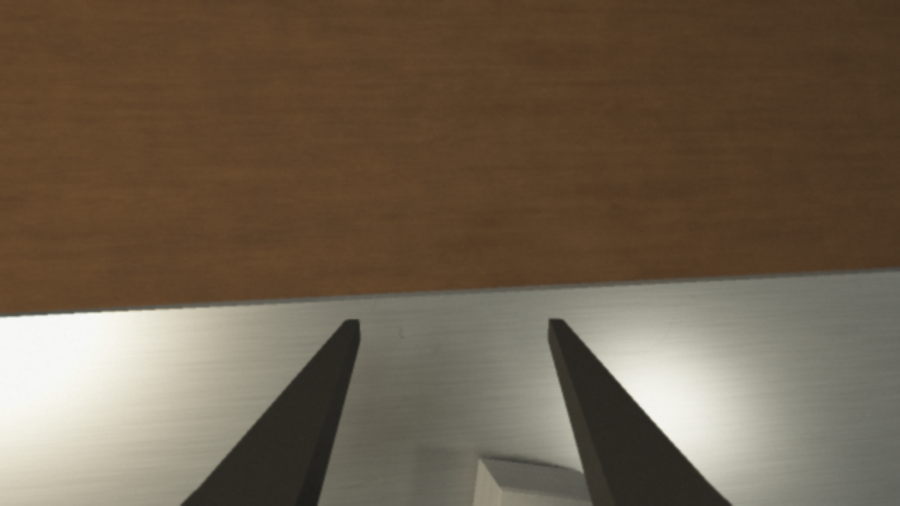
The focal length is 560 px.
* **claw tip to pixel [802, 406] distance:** 178 mm
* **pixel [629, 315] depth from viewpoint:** 230 mm
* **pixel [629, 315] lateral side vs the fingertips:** Right
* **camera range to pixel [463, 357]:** 220 mm
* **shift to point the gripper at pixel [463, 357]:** 4 mm right and 51 mm down
